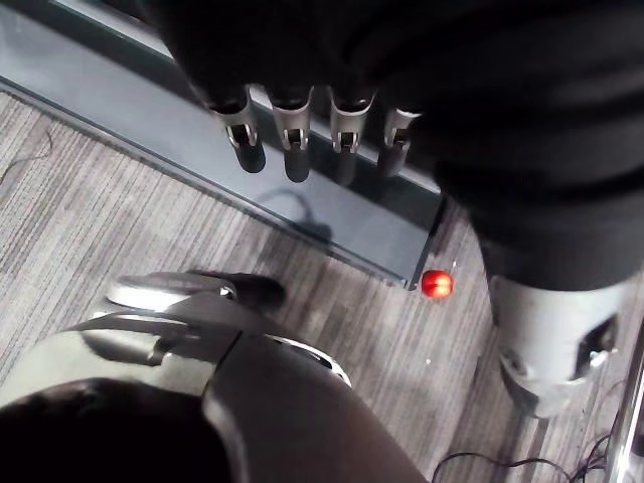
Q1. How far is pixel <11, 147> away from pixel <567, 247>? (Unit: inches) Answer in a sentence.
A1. From pixel <11, 147> to pixel <567, 247> it is 28.9 inches.

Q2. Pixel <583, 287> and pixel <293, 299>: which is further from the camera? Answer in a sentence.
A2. As for pixel <583, 287> and pixel <293, 299>, the farther away is pixel <293, 299>.

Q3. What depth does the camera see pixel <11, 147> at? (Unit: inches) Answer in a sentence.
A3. From where the picture was taken, pixel <11, 147> is about 19.4 inches away.

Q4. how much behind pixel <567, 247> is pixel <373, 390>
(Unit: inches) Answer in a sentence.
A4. Subtracting the depth of pixel <567, 247> from that of pixel <373, 390> gives 21.4 inches.

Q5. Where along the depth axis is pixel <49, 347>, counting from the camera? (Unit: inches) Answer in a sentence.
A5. The estimated depth of pixel <49, 347> from the camera is 4.9 inches.

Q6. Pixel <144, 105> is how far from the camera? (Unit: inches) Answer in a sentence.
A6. The range from the camera to pixel <144, 105> is 16.5 inches.

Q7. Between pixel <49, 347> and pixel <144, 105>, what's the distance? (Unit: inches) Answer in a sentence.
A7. As the crow flies, pixel <49, 347> to pixel <144, 105> is 15.9 inches.

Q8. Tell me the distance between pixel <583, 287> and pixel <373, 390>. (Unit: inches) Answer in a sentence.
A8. The estimated distance from pixel <373, 390> to pixel <583, 287> is 23.6 inches.

